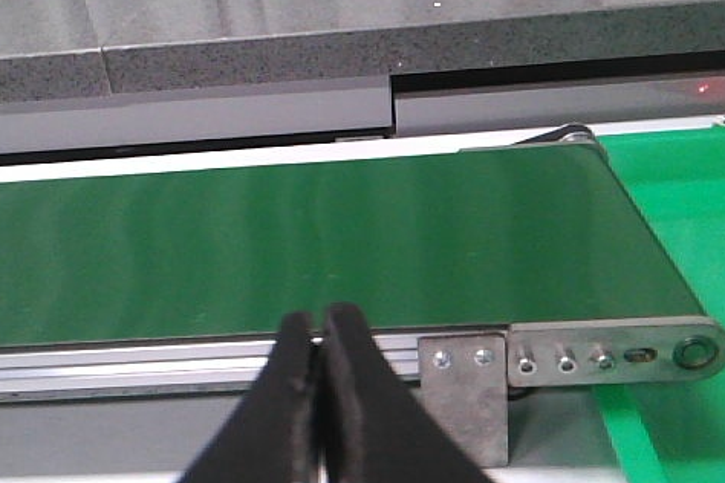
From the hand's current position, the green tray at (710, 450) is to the right.
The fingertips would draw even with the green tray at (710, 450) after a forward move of 154 mm.
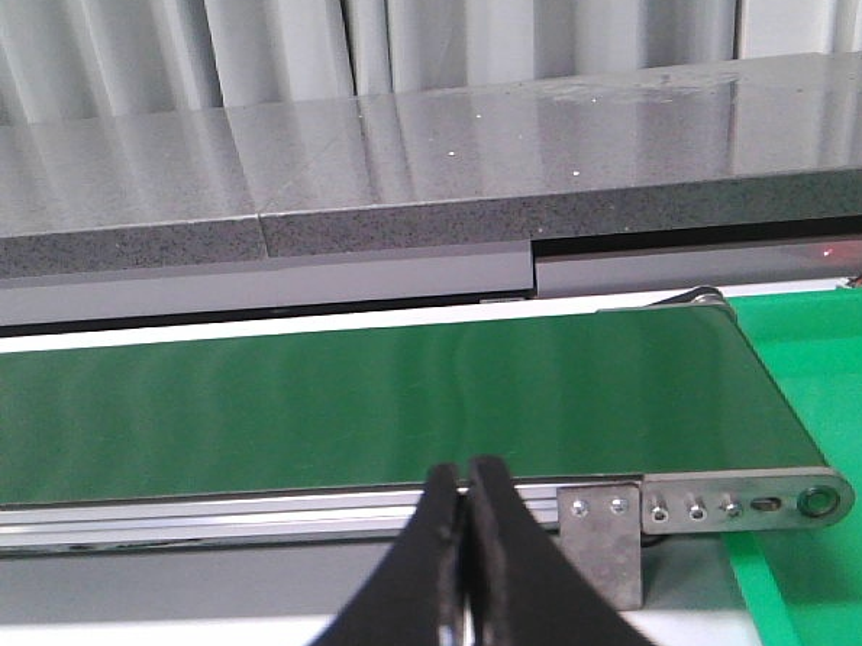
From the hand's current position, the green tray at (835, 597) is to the right.
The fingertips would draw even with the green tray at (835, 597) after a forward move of 154 mm.
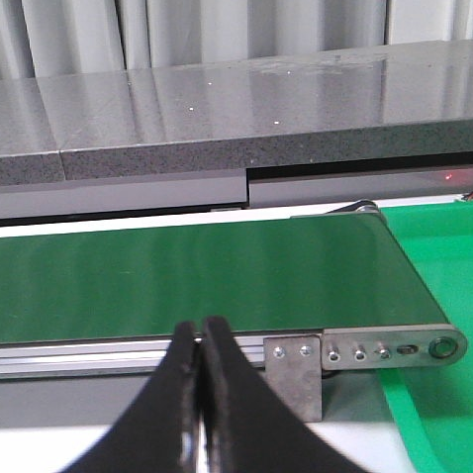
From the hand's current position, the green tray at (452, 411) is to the right.
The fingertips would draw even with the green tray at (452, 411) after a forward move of 154 mm.
